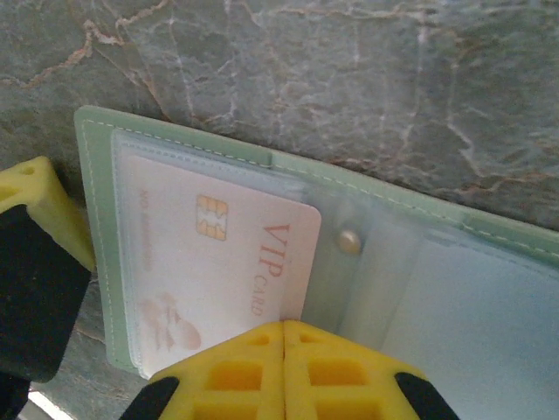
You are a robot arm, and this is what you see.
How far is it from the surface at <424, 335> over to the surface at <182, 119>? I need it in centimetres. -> Around 8.3 centimetres
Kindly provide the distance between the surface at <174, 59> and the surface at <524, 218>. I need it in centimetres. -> Around 8.7 centimetres
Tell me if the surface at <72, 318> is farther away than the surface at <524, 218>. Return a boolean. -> True
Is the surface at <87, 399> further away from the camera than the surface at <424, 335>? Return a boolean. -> True
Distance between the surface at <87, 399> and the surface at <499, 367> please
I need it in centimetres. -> Around 20.2 centimetres
